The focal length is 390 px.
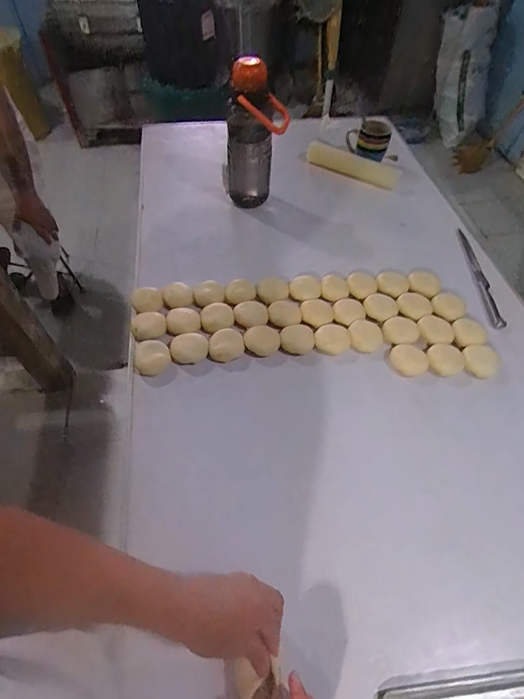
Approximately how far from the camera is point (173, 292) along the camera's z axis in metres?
0.77

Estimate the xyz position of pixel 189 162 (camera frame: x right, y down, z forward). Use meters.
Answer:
(-0.198, -0.509, 1.066)

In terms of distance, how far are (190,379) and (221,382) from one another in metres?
0.05

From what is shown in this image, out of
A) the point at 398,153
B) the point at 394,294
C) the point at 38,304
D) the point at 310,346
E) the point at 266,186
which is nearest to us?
the point at 310,346

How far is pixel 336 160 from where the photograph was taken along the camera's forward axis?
1113 mm

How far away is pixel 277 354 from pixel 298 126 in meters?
0.96

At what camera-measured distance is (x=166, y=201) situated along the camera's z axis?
37.98 inches

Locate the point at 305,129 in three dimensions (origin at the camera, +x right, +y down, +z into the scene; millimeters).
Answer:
(145, -736, 1311)

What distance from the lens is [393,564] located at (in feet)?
1.69

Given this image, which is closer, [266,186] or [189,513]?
[189,513]

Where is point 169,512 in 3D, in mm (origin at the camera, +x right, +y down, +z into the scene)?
(-143, 251, 606)

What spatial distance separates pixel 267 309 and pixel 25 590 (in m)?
0.54

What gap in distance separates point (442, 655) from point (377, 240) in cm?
76.6

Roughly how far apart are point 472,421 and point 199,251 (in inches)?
25.24

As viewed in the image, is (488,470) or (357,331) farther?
(357,331)

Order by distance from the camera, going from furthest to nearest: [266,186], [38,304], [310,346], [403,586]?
[38,304], [266,186], [310,346], [403,586]

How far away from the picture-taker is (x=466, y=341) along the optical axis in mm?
730

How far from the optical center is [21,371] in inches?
67.46

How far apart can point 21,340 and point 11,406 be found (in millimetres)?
328

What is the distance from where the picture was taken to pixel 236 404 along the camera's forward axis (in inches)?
26.33

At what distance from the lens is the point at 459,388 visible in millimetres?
680

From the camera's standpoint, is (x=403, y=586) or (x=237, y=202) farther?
(x=237, y=202)

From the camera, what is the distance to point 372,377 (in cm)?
68.8
